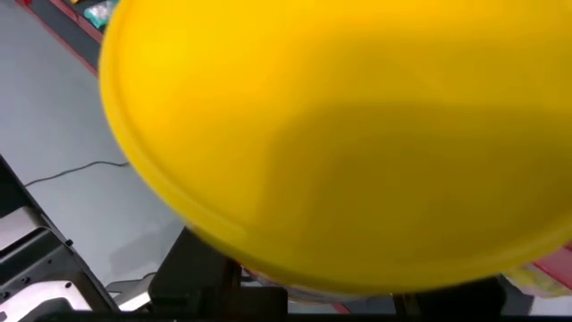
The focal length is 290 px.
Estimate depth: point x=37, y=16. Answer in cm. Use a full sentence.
In camera coordinates, point x=37, y=16 has a depth of 187.8 cm.
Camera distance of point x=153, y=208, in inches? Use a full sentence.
Point x=153, y=208 has a depth from the camera of 52.5 in.
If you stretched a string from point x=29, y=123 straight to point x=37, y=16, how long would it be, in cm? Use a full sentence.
A string stretched from point x=29, y=123 to point x=37, y=16 would measure 83.9 cm.
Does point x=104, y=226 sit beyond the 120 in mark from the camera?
no
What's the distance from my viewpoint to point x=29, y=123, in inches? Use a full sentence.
Point x=29, y=123 lies at roughly 60.6 in from the camera.
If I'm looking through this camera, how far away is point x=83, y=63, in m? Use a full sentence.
Along the camera's viewing axis, point x=83, y=63 is 1.677 m out.
